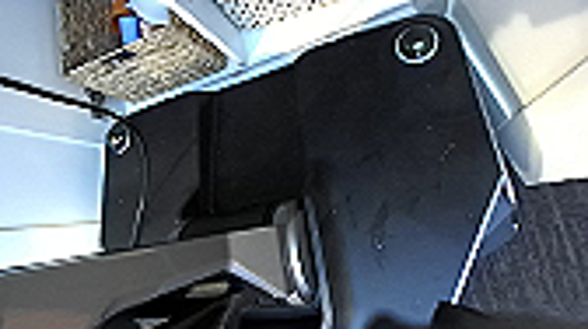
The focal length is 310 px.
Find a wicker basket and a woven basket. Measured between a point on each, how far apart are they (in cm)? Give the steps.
Wicker basket: pixel (131, 71), depth ≈ 67.7 cm
Woven basket: pixel (253, 15), depth ≈ 67.5 cm
Difference across the image ≈ 30.0 cm
Depth difference = 67.7 - 67.5 = 0.2 cm
Straight-line distance = √(difference across the image² + depth difference²) = √(30.0² + 0.2²) = 30.0 cm
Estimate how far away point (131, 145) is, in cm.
58.2
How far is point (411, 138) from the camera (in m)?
0.395
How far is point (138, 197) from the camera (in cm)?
55.1
